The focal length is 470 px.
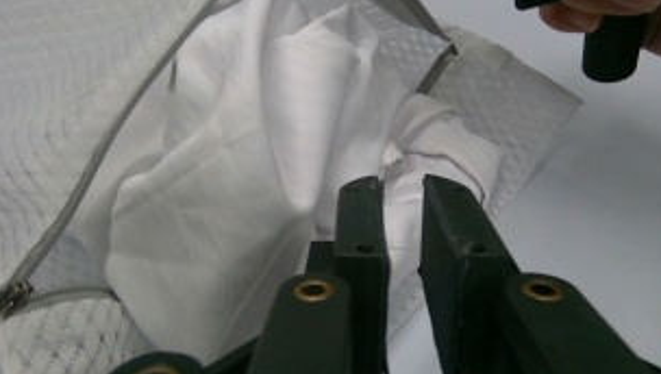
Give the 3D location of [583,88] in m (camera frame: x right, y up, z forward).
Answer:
(0.163, 0.064, 0.295)

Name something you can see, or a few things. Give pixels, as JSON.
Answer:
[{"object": "mesh", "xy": [1, 114]}, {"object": "garment", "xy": [251, 146]}]

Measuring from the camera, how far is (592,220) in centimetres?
22.2

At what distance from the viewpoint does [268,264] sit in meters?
0.13

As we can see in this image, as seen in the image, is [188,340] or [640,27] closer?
[188,340]

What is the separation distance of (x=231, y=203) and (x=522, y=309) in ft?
0.30

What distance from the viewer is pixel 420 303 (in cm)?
18.9

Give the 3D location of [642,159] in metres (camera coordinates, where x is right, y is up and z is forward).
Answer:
(0.173, 0.015, 0.253)

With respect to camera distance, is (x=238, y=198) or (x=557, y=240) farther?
(x=557, y=240)

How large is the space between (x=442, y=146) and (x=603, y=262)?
8.9 cm

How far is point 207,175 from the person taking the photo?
140 mm

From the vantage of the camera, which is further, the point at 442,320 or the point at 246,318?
the point at 246,318

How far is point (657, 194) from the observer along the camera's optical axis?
23.5 cm

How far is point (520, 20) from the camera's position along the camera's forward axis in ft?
1.14

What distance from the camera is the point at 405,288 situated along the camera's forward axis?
19.3 centimetres

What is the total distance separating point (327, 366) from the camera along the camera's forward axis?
0.178ft

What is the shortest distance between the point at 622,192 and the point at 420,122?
0.381ft
